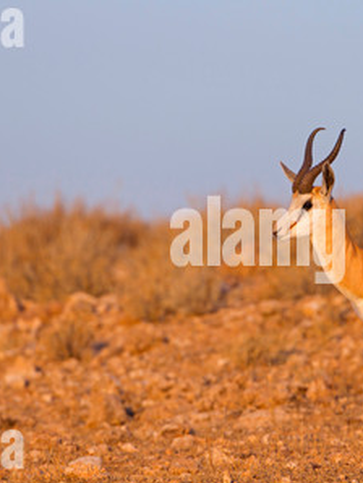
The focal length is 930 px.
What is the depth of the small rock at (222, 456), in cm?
726.6
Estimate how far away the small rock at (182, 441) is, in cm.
842.2
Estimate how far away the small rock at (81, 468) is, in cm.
680.3
